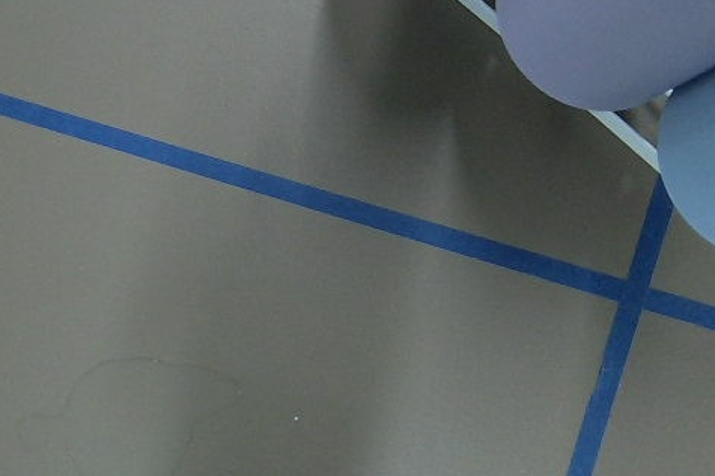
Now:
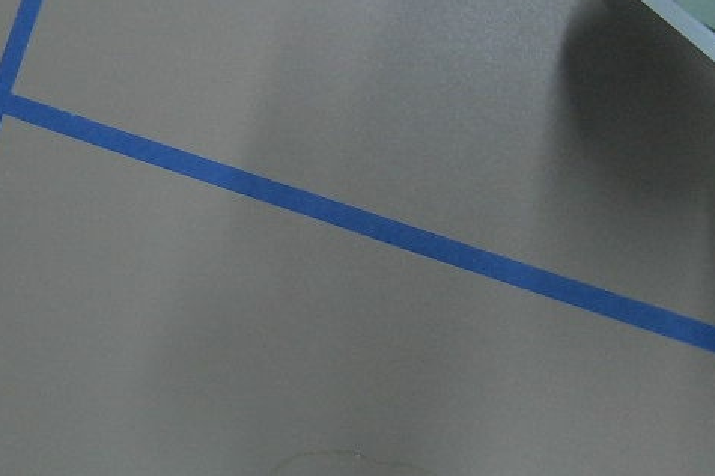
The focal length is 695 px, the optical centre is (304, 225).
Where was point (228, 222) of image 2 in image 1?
[38, 155]
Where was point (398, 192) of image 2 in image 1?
[187, 122]
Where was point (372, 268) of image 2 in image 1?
[166, 191]
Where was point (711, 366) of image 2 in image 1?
[457, 266]
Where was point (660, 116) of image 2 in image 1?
[410, 48]
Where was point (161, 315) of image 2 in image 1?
out of view
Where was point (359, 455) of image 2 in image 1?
[156, 359]
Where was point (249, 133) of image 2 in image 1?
[56, 74]
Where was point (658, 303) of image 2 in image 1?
[411, 212]
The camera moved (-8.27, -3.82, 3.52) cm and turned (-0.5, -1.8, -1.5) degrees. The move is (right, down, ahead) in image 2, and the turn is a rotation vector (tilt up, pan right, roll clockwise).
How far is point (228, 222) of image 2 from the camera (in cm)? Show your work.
Same point in image 1: (38, 155)
Lens distortion: small
Corrected for the turn = (38, 155) rotated by (0.5, 1.8, 1.5) degrees = (64, 143)
Disparity in x = 64 − 228 = -164 px
Pixels from centre = 64 − 304 = -240 px
Depth = (focal length × move right − pixels from centre × move ahead) ÷ disparity = (695 × (-8.27) − (-240) × 3.52) ÷ (-164) = (-5747.65 − (-844.8)) ÷ (-164) = -4902.85 ÷ (-164) = 29.9 cm
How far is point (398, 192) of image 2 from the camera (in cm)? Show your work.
Same point in image 1: (187, 122)
Lens distortion: small
Corrected for the turn = (187, 122) rotated by (0.5, 1.8, 1.5) degrees = (212, 114)
Disparity in x = 212 − 398 = -186 px
Pixels from centre = 212 − 304 = -92 px
Depth = (focal length × move right − pixels from centre × move ahead) ÷ disparity = (695 × (-8.27) − (-92) × 3.52) ÷ (-186) = (-5747.65 − (-323.84)) ÷ (-186) = -5423.81 ÷ (-186) = 29.2 cm
